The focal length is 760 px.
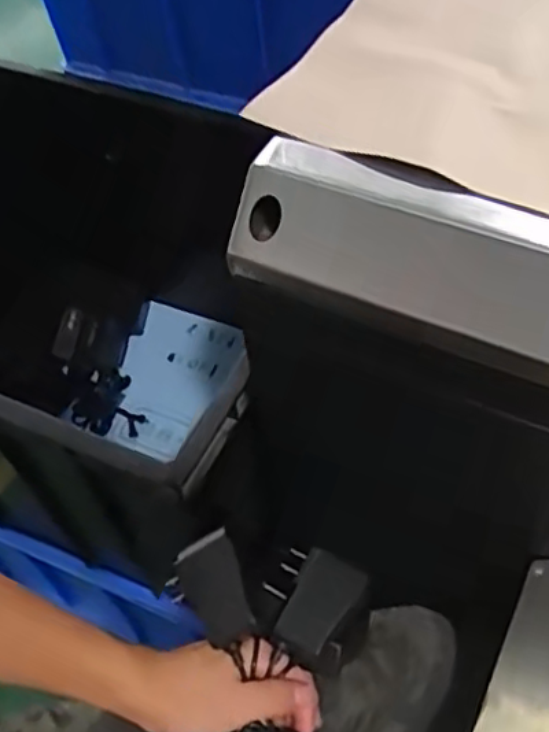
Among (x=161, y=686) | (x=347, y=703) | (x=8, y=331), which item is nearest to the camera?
(x=161, y=686)

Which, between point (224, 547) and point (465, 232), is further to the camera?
point (224, 547)

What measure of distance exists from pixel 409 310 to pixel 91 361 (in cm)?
68.3

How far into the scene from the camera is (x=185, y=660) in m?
0.51

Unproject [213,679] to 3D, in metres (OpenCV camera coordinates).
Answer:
(-0.038, 0.200, 0.504)

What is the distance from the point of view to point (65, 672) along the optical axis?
0.50m

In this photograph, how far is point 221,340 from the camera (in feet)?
3.47

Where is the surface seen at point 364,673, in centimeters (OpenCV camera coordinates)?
(6.6, 22.3, 56.0)

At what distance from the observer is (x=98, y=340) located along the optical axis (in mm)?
1038

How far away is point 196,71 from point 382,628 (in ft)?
2.12

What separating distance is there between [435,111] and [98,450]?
347 millimetres

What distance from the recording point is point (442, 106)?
20.74 inches

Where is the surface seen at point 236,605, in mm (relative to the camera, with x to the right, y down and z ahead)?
(-23, 155, 506)

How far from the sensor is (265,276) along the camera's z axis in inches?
17.87

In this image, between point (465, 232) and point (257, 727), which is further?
point (257, 727)

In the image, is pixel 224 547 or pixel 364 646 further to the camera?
pixel 364 646

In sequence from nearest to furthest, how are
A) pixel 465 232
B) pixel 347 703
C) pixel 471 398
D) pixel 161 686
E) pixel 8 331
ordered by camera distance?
pixel 465 232
pixel 471 398
pixel 161 686
pixel 347 703
pixel 8 331

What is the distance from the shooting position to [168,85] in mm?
921

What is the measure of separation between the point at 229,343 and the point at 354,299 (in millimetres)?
632

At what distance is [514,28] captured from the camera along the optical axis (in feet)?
1.92

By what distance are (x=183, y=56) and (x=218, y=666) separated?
26.56 inches

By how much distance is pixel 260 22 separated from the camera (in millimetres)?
802

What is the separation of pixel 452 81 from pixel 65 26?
59.2cm
